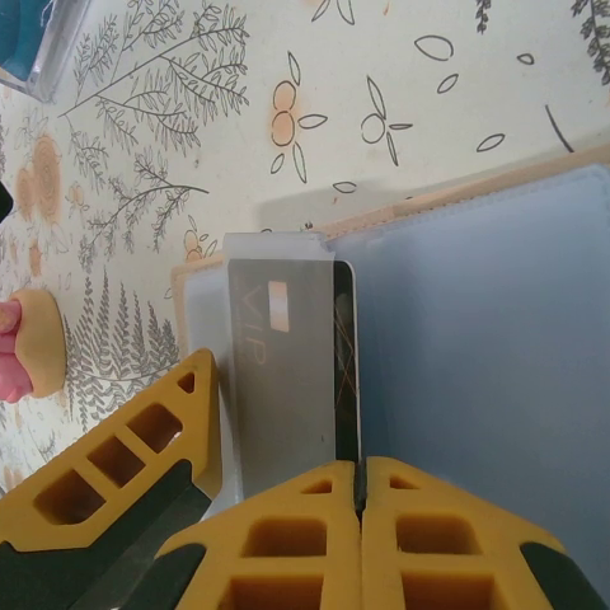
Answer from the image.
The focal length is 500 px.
Q: how far should the hand go to the side and up or down to be in front of the card holder @ (510, 356)
[1] 2.7 cm to the left; 2.3 cm up
[2] 2.7 cm to the right; 2.3 cm down
[3] 2.7 cm to the left; 2.3 cm down
[4] 2.7 cm to the right; 2.3 cm up
A: [4] 2.7 cm to the right; 2.3 cm up
Q: Compute the distance along the gripper's forward axis from the finger tips to the card holder @ (510, 356).
A: 0.9 cm.
